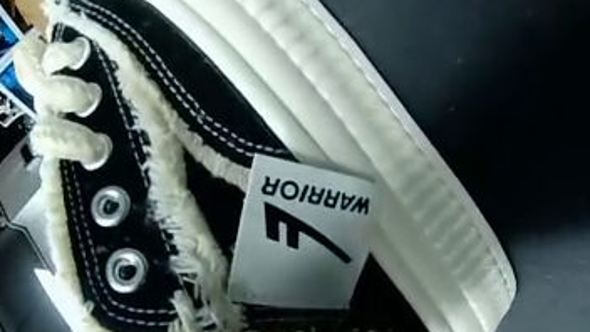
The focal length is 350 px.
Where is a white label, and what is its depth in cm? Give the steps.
Pixel: (302, 233)
Endpoints: (240, 226), (367, 252)
Apparent size = √((367 - 240)² + (252 - 226)²) = 130 px
Real size ≈ 3.4 cm
Distance = focal length · real size / apparent size = 350 · 3.4 / 130 = 9.2 cm
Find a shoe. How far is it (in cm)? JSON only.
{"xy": [191, 59], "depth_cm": 8.9}
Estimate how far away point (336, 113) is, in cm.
8.8
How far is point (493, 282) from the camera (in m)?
0.094
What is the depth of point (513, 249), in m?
0.095
